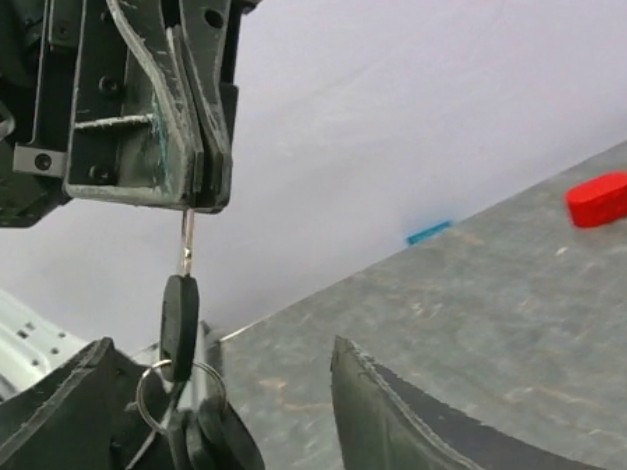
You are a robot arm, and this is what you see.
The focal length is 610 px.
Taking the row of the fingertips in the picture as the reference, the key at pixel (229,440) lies below it.
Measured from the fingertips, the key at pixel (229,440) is 2.8 centimetres away.
